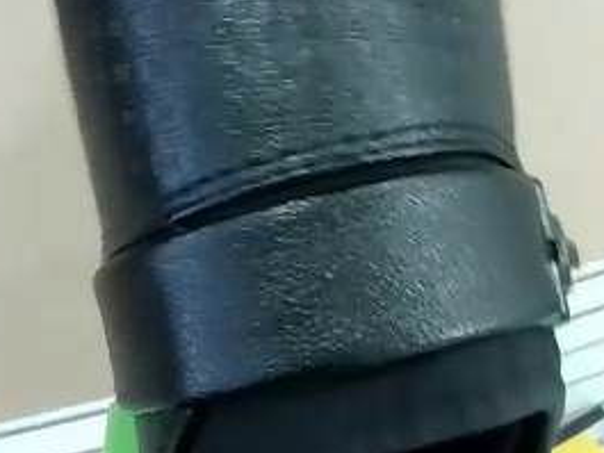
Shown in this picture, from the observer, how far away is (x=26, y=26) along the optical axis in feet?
1.14

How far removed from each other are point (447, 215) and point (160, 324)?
36 millimetres

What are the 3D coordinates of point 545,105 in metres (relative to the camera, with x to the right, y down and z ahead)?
(0.132, -0.063, 0.428)

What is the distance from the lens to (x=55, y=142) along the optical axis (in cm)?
36.6

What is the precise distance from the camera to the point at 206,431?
98 millimetres

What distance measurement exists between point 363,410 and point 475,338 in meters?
0.02

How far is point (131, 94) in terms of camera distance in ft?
0.32

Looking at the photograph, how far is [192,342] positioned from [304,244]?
1.8 cm

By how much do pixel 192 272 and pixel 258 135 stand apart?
17 mm

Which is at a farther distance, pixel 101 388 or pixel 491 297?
pixel 101 388

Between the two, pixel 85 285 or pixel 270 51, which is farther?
pixel 85 285

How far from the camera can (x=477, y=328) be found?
0.10 metres

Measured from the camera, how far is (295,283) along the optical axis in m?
0.09

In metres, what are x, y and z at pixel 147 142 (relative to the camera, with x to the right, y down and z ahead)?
(-0.018, -0.010, 0.098)

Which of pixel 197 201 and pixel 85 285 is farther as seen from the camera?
pixel 85 285

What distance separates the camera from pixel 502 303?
0.10 meters

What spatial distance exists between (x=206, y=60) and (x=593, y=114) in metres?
0.39

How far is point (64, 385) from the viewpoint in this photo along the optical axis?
0.40 metres

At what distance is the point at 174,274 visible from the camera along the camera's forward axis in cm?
9.5

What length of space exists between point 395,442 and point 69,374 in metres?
0.33

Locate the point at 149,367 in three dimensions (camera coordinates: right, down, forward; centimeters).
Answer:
(-1.8, 1.7, 9.9)
